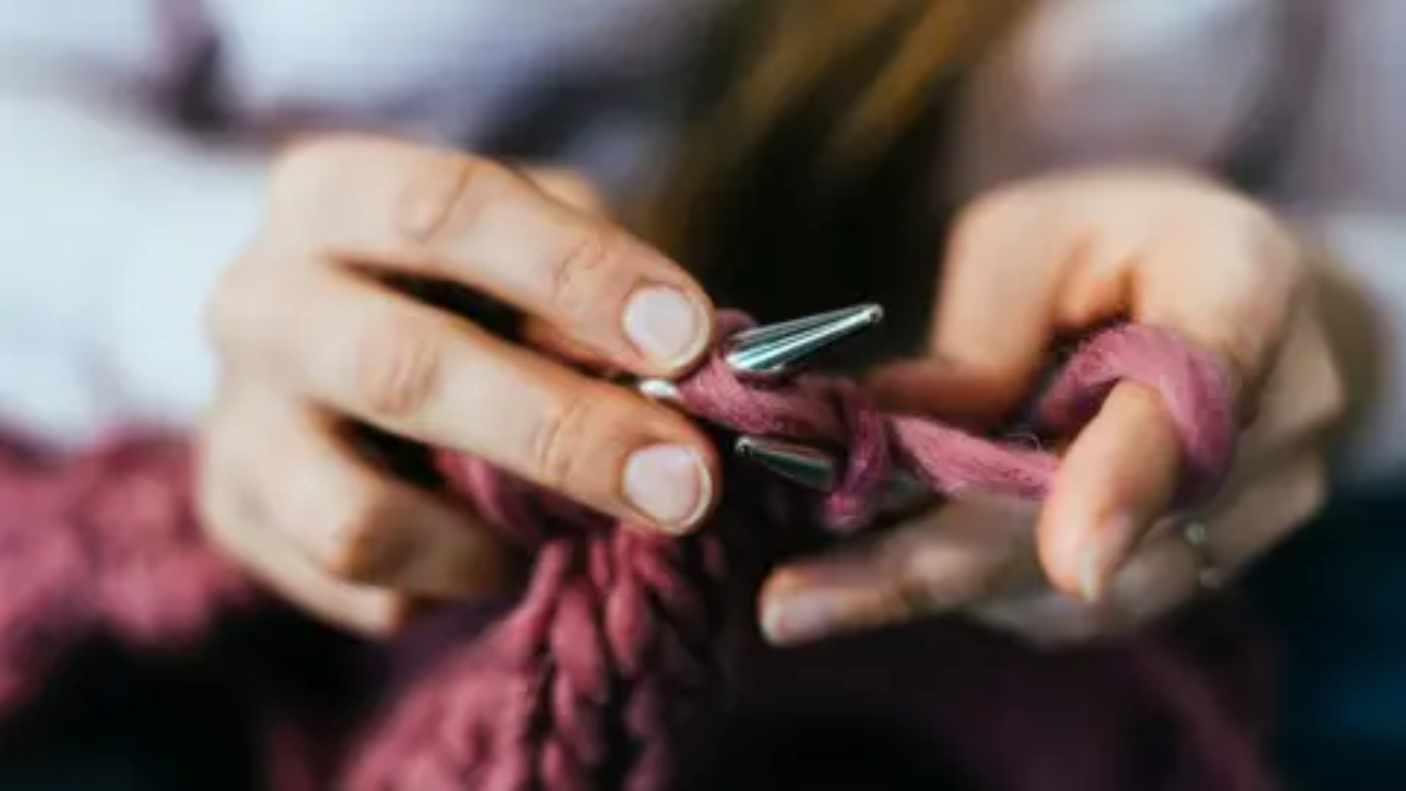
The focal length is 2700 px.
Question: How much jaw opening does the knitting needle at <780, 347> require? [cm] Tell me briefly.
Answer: The width across the knitting needle at <780, 347> works out to 0.7 cm.

